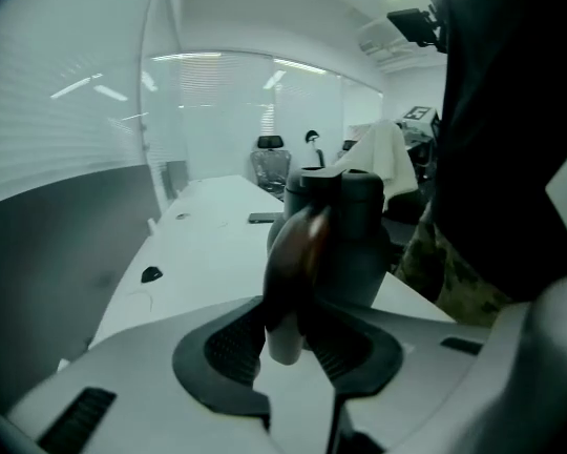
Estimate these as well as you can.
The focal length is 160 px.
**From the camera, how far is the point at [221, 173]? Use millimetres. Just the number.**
1957

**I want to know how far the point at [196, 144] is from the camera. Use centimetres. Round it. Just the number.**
169

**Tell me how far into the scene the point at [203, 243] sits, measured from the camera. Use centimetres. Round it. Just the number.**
46

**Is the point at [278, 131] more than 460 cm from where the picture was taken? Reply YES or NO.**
NO

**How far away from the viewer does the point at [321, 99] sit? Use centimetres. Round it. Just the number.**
214

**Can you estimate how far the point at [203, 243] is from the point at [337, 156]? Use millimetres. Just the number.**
2830

